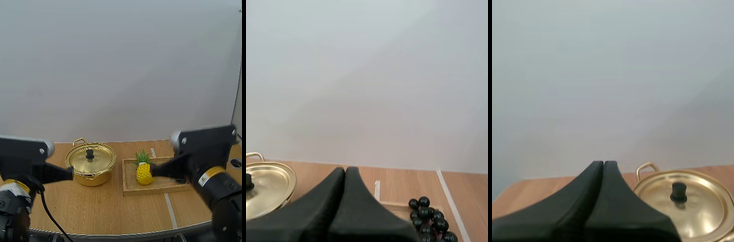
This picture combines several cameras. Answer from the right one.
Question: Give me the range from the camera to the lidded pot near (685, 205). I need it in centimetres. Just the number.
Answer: 30.2

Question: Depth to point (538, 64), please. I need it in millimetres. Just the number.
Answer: 457

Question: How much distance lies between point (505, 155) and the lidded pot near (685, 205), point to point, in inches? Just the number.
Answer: 19.0

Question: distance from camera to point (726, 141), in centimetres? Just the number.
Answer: 48.9

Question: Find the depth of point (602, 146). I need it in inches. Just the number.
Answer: 20.6

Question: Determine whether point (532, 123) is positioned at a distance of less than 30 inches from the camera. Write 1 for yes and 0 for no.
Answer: 1

